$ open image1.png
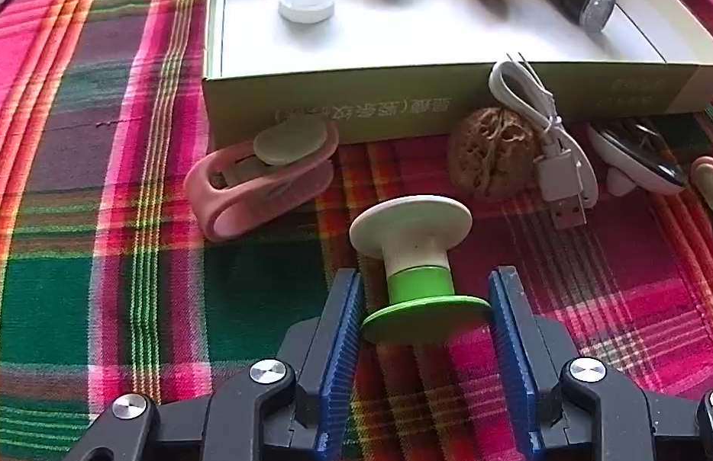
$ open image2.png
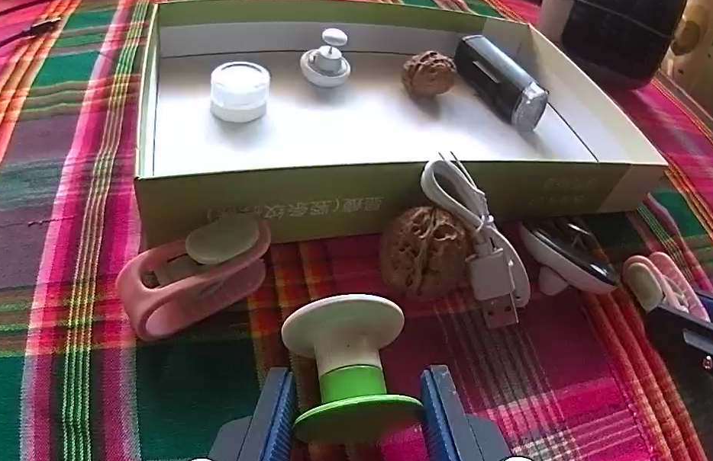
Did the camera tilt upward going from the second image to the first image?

no

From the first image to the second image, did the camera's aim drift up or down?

up

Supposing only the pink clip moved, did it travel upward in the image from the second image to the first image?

yes

